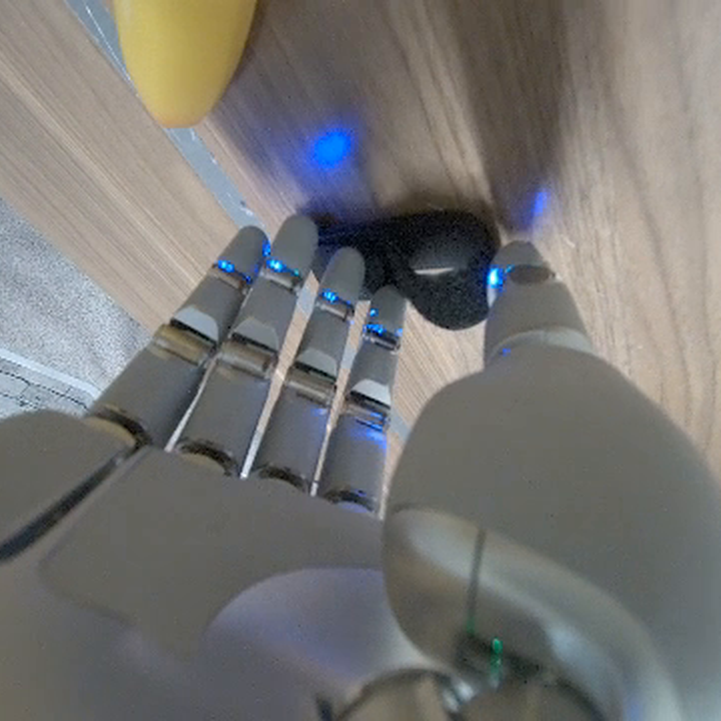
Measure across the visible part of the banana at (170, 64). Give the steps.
Actual size: about 3.1 cm
Edges: (125, 64), (239, 64)
Size in pixels = 239 - 125 = 114 px
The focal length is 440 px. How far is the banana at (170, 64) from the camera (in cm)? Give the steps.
Distance from the camera = focal length * actual size / size in pixels = 440 * 3.1 / 114 = 12.0 cm
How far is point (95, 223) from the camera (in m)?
0.302
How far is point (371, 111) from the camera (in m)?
0.138
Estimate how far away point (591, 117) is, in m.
0.111
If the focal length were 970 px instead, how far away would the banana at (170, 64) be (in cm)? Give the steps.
Distance from the camera = focal length * actual size / size in pixels = 970 * 3.1 / 114 = 26.4 cm
